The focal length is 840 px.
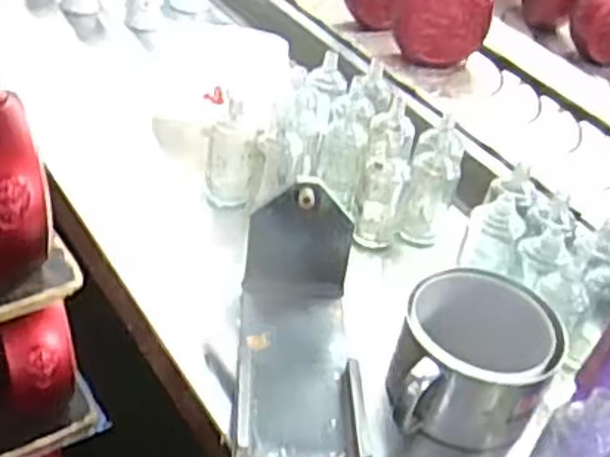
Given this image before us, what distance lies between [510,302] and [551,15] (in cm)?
80.1

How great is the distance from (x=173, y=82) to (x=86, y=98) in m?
0.134

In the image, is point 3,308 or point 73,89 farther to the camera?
point 73,89

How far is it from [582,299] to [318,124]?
0.346 meters

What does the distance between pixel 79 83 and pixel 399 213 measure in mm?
519

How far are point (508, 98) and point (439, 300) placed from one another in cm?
51.5

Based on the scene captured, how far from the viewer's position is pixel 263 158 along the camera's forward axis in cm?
91.2

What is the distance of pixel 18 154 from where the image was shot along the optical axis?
58.0cm

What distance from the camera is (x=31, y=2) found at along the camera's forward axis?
1.337 metres

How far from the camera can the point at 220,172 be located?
0.938 meters

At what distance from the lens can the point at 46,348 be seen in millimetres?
687

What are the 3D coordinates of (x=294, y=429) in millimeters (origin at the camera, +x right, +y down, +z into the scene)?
(-8, 160, 668)

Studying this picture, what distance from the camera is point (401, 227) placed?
3.183 ft

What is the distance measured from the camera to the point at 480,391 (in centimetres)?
69.2

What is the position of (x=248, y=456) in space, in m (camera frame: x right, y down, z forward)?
(-0.042, 0.171, 0.627)

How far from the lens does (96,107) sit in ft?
3.781

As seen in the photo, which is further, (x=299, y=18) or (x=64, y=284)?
(x=299, y=18)

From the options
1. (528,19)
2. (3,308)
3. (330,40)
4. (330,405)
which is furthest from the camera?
(528,19)

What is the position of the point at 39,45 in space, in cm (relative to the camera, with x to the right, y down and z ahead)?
(-40.1, -27.6, 125.3)

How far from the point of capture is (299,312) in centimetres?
80.9

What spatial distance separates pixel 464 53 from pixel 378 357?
1.923 ft

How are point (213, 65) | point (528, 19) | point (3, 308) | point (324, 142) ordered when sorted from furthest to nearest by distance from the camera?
point (528, 19)
point (213, 65)
point (324, 142)
point (3, 308)

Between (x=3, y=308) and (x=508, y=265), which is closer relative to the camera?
(x=3, y=308)
